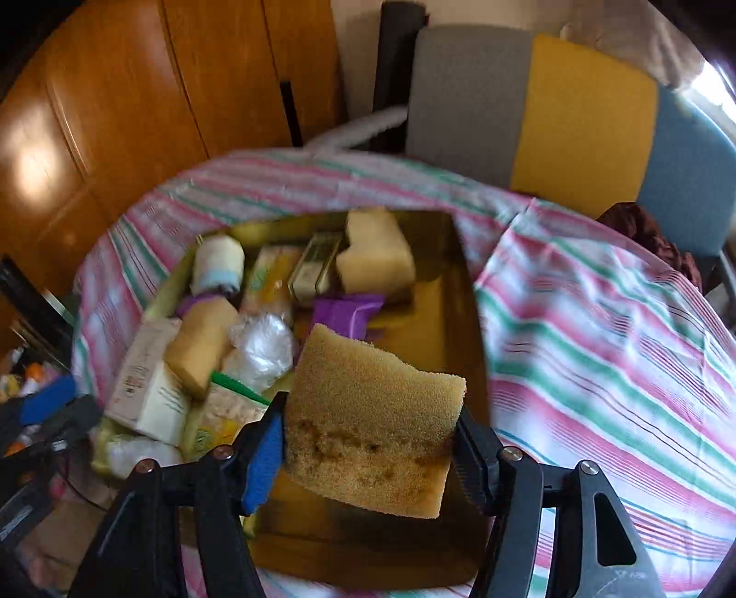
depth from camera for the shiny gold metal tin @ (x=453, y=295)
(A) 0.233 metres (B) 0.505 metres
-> A
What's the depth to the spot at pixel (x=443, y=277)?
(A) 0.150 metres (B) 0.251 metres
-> B
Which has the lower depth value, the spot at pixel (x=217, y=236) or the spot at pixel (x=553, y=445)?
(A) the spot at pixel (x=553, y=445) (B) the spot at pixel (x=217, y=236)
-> A
